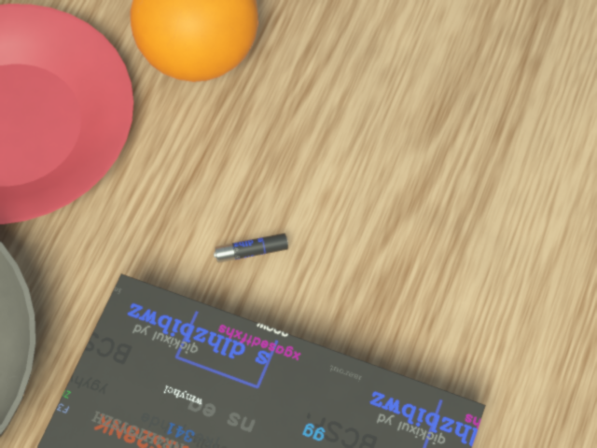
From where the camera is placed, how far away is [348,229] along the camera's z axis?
0.83 m

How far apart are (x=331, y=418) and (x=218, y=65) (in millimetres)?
240

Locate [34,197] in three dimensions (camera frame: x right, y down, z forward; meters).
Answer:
(-0.162, -0.016, 0.829)

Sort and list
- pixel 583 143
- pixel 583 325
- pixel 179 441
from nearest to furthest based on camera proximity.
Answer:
pixel 179 441 < pixel 583 325 < pixel 583 143

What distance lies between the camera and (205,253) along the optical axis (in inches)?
32.55

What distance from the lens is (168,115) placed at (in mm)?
870

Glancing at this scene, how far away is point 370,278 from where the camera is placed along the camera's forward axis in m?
0.82

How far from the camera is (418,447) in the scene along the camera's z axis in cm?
72.6

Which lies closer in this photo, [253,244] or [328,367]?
[328,367]

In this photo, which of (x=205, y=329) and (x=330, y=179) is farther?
(x=330, y=179)

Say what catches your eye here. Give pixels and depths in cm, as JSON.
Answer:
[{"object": "battery", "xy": [251, 247], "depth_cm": 81.7}]

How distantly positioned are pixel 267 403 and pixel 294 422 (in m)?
0.02

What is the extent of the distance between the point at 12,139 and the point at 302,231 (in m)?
0.19

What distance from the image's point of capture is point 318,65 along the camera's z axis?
2.908 ft

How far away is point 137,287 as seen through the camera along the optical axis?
766 millimetres

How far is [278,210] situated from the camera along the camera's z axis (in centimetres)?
84.0

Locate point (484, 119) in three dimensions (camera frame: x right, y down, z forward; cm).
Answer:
(12.0, -6.7, 86.9)

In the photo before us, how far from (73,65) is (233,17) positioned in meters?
0.12
